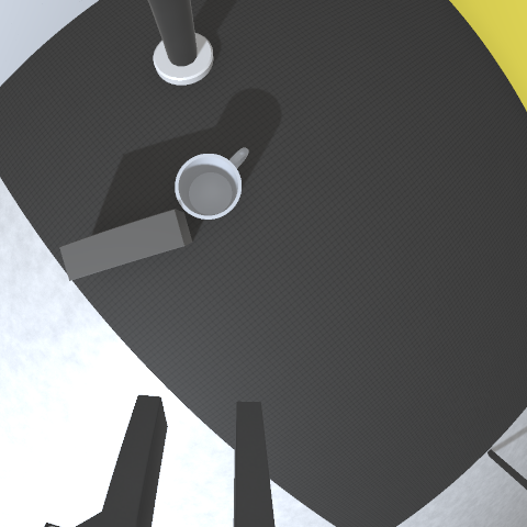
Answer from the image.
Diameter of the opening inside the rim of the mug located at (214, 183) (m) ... 0.069
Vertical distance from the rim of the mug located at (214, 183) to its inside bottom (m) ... 0.084
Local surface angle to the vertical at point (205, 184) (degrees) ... 90
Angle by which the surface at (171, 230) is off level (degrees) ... 0
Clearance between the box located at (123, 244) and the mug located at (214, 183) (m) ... 0.007
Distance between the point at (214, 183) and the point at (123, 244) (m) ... 0.161
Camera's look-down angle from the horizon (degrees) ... 80
